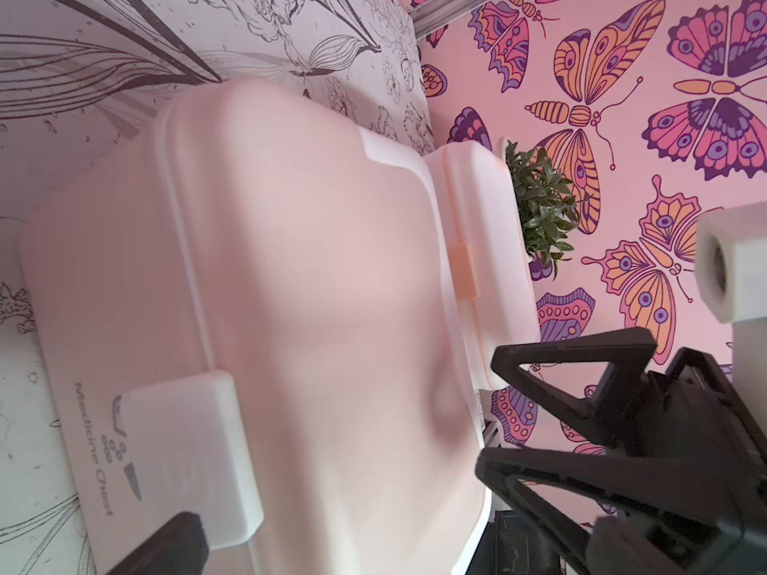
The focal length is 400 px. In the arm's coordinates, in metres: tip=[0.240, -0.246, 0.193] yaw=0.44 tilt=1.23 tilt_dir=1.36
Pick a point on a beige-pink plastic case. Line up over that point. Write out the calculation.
Beige-pink plastic case: at (244, 248)
Going straight down, the gripper lands at: (259, 527)
Error right in the picture ≈ -0.029 m
Error up in the picture ≈ 0.071 m
Picture right, in the arm's axes = (cos(yaw), sin(yaw)) = (cos(0.44), sin(0.44)) = (0.905, 0.426)
Picture up, in the arm's axes = (-sin(yaw), cos(yaw)) = (-0.426, 0.905)
Move = error right × picture right + error up × picture up = -0.029 × (0.905, 0.426) + 0.071 × (-0.426, 0.905) = (-0.056, 0.052) m
Goal = tip + move = (0.240, -0.246) + (-0.056, 0.052) = (0.184, -0.194) m
Length of the move = √((-0.056)² + 0.052²) = 0.076 m
Lined up before moving (within 0.02 m)? 0.076 ≥ 0.02, so no
